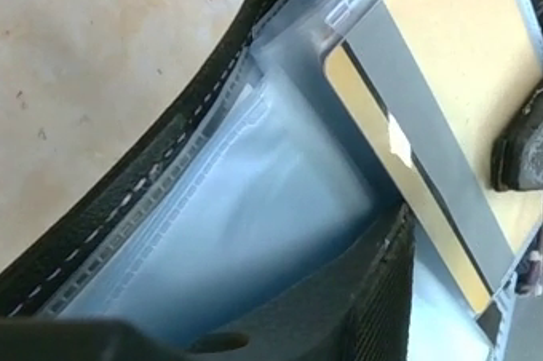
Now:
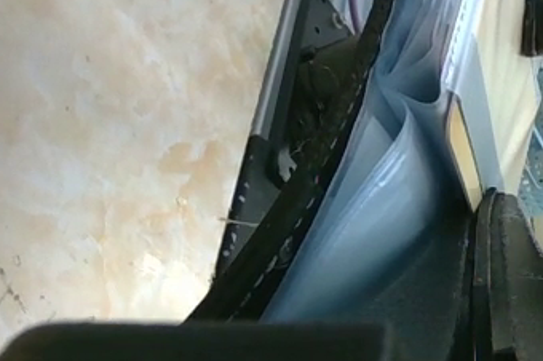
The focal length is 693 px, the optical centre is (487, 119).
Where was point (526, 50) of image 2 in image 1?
moved
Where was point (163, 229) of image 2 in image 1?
hidden
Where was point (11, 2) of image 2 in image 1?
hidden
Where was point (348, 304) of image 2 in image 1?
on the gripper
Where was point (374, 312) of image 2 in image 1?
on the gripper
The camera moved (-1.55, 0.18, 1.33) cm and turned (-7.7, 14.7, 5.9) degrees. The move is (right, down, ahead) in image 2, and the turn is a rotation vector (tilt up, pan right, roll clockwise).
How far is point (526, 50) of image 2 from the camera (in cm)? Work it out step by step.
In image 1: it moved, so can't triangulate
Depth: about 16.9 cm
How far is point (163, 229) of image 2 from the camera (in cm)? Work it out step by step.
In image 1: hidden, so can't triangulate
Depth: about 31.7 cm
